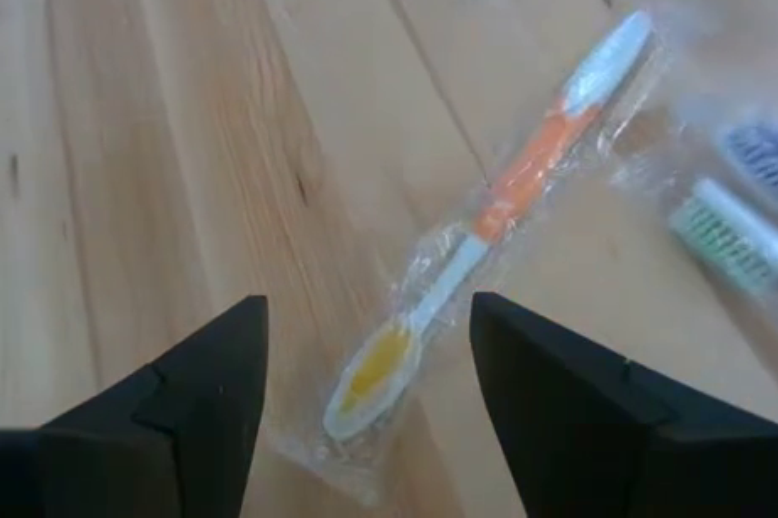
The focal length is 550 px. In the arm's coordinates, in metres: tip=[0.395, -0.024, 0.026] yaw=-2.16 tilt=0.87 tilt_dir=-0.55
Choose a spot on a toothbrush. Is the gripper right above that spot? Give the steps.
Toothbrush: at (383, 365)
Where the gripper would land: (372, 363)
Error right in the picture ≈ 0.003 m
Error up in the picture ≈ -0.001 m
Picture right, in the arm's axes = (cos(yaw), sin(yaw)) = (cos(-2.16), sin(-2.16)) = (-0.556, -0.831)
Picture up, in the arm's axes = (-sin(yaw), cos(yaw)) = (0.831, -0.556)
Move = error right × picture right + error up × picture up = 0.003 × (-0.556, -0.831) + (-0.001) × (0.831, -0.556) = (-0.002, -0.002) m
New position = tip + move = (0.395, -0.024) + (-0.002, -0.002) = (0.393, -0.026) m
Distance to move = √((-0.002)² + (-0.002)²) = 0.003 m
Lined up (within 0.02 m)? 0.003 < 0.02, so yes
